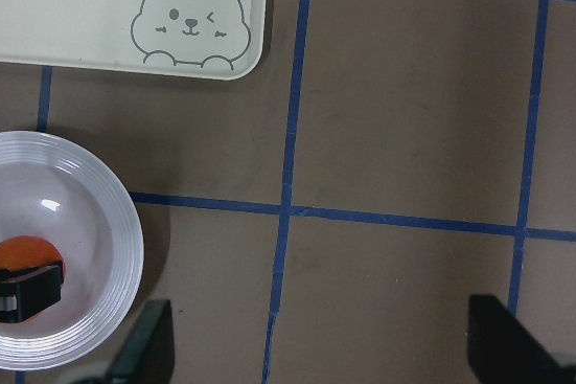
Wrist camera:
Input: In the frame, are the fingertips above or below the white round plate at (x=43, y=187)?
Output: below
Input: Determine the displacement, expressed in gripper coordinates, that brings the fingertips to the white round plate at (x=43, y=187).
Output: 0.241 m left / 0.029 m down / 0.305 m forward
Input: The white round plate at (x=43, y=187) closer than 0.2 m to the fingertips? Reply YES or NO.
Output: NO
